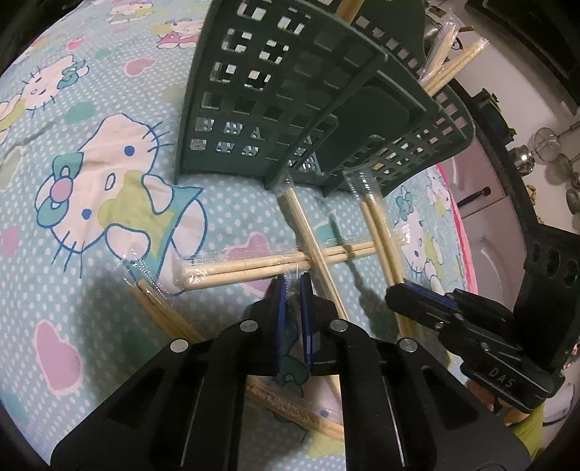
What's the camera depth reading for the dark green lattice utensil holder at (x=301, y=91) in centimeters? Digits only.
8
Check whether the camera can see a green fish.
no
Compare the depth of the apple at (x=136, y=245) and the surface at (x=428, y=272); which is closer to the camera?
no apple in view
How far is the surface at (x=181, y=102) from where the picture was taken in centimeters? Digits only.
13
